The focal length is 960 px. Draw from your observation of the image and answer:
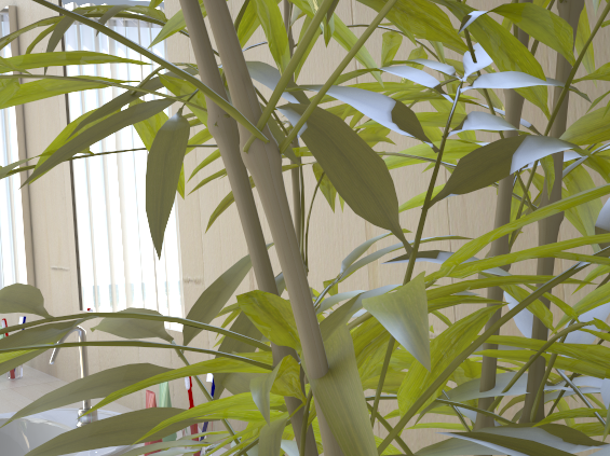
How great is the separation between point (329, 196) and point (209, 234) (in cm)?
115

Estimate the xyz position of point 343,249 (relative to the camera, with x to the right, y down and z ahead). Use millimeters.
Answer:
(58, 32, 1435)

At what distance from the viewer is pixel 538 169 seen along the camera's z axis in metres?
1.09

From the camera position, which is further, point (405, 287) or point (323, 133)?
point (323, 133)

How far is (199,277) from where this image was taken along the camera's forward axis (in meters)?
1.87

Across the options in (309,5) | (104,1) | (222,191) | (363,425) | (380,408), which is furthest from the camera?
(104,1)

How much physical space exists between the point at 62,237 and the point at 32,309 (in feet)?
7.33

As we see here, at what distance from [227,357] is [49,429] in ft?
6.11

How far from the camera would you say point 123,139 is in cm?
217

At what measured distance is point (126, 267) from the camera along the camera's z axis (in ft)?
7.23

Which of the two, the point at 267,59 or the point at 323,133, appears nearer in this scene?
the point at 323,133

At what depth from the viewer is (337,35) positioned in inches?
17.8

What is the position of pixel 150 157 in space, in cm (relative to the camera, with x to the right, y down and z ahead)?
(-7, -3, 43)

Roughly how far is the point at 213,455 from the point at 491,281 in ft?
5.08

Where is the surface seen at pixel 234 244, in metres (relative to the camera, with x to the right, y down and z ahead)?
(-0.13, 0.03, 1.73)

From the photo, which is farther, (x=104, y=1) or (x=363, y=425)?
(x=104, y=1)

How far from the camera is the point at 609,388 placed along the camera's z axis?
44 cm

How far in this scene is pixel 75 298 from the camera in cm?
252

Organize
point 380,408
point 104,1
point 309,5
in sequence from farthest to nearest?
point 104,1 → point 380,408 → point 309,5

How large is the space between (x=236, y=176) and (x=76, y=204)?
7.13ft

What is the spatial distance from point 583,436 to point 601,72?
0.52 ft

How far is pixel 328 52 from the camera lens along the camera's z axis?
1.43m

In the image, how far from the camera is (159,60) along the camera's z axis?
0.24m
